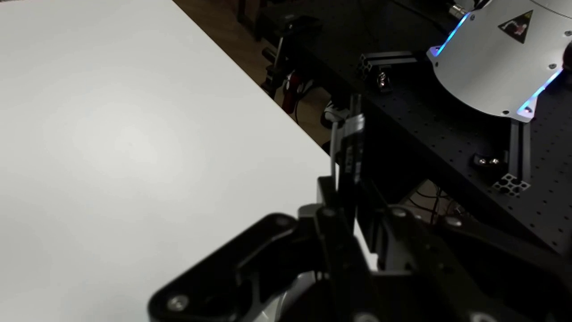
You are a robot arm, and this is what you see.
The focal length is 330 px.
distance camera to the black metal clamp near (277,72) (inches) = 22.8
